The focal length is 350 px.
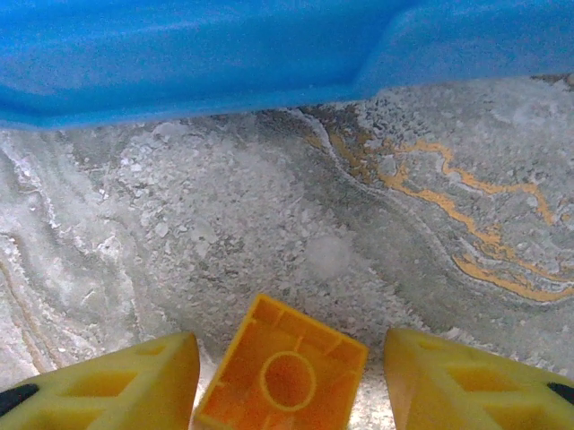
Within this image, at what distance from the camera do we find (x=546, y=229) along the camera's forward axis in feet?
0.291

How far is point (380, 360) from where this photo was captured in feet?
0.317

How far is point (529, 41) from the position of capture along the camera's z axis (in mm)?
48

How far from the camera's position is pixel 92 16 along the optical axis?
4.0 centimetres

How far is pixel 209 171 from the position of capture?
97mm

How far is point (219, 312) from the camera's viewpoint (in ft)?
0.330

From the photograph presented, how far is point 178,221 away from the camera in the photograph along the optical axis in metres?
0.100

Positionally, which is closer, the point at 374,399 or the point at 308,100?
the point at 308,100

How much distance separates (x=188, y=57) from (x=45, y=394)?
0.063 meters

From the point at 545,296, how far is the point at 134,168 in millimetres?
116

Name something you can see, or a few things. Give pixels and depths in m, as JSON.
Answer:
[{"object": "desk", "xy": [377, 224], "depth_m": 0.093}, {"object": "orange lego", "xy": [282, 383], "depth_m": 0.084}, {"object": "blue bin", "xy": [179, 54], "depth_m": 0.048}]

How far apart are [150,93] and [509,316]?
101 mm

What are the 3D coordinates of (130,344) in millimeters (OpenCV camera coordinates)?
(-48, 39, 105)

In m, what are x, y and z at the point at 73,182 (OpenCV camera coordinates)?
(-0.063, -0.010, 0.102)

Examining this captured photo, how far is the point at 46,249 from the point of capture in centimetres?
10.5

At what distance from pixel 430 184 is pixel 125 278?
0.295ft
